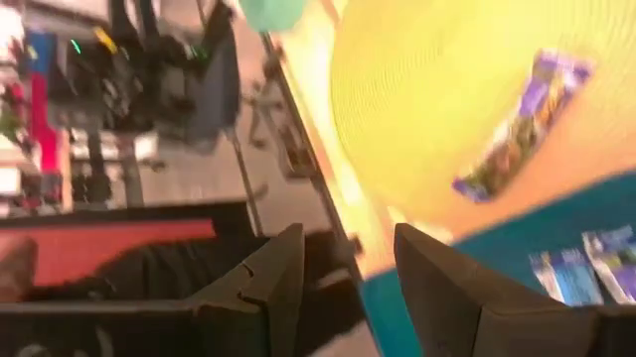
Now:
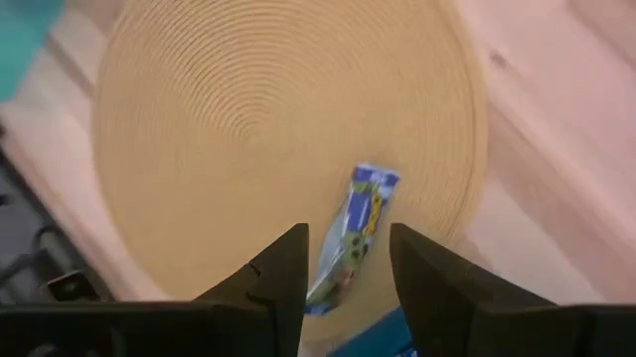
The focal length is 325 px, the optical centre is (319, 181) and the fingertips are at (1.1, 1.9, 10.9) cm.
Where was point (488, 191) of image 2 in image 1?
out of view
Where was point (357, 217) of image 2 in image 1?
[532, 101]
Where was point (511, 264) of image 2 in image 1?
out of view
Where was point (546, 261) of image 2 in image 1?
out of view
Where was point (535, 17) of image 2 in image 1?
out of view
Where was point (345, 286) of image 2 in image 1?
[503, 169]
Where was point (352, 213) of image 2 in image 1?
[526, 97]
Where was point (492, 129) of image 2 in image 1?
out of view
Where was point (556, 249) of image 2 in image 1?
out of view
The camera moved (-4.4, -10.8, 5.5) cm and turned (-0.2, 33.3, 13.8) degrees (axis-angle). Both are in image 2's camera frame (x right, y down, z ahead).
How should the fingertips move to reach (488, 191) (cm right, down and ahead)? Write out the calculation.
Same point in image 1: out of view, so can't triangulate
Depth by eye: about 24.3 cm
Right of the camera = (x - centre x) * depth / focal length = (488 - 319) * 24.3 / 325 = 12.6 cm
Down from the camera = (y - centre y) * depth / focal length = (191 - 181) * 24.3 / 325 = 0.7 cm
From the fingertips = (right, down, depth) - fingertips = (12.6, 0.7, 24.3) - (1.1, 1.9, 10.9) = (11.5, -1.2, 13.4) cm
Between the fingers? no
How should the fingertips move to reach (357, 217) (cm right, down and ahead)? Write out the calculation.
Same point in image 1: (532, 101)
Lens distortion: small
With the camera's turn undone = (532, 101) rotated by (0.2, -33.3, -13.8) degrees = (300, 92)
Disparity in y = 92 - 217 = -125 px
Pixels from centre = 92 - 181 = -89 px
Depth = (focal length * move down - pixels from centre * move ahead) / disparity = (325 * (-10.8) - (-89) * 5.5) / (-125) = (-3510 - (-489.5)) / (-125) = -3020.5 / (-125) = 24.2 cm
Right of the camera = (x - centre x) * depth / focal length = (357 - 319) * 24.2 / 325 = 2.8 cm
Down from the camera = (y - centre y) * depth / focal length = (217 - 181) * 24.2 / 325 = 2.7 cm
From the fingertips = (right, down, depth) - fingertips = (2.8, 2.7, 24.2) - (1.1, 1.9, 10.9) = (1.7, 0.8, 13.3) cm
Between the fingers? no
